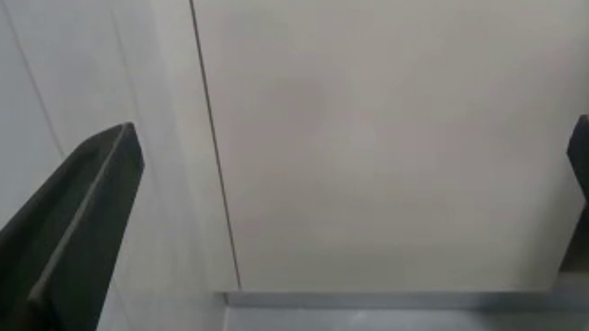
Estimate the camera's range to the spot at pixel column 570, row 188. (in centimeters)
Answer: 62.3
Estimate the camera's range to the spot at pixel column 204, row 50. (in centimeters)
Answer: 51.2
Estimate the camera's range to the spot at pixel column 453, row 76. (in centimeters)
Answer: 52.6
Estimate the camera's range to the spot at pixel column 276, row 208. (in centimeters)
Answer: 65.1
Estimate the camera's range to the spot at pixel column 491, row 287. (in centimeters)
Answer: 74.1
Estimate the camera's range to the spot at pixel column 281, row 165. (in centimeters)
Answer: 60.8
